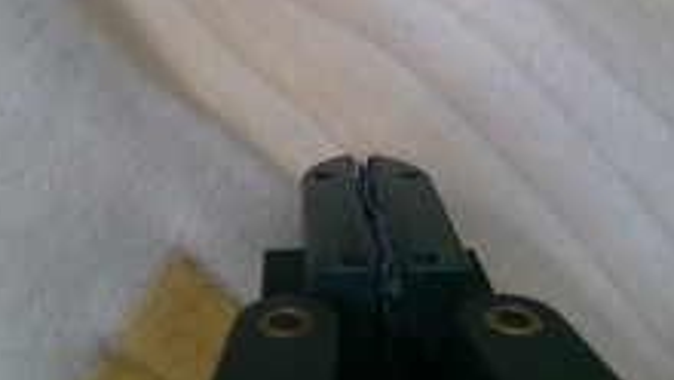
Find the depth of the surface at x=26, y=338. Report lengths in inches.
I'd say 3.8in.
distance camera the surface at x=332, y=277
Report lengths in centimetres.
I'd estimate 7.7cm.
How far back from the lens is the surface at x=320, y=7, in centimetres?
Roughly 12.3cm from the viewpoint.
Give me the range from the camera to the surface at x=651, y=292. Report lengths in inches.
Roughly 4.5in from the viewpoint.
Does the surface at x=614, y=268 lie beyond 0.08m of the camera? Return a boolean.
True
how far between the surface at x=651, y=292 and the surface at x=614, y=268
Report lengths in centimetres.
They're about 0.7cm apart.
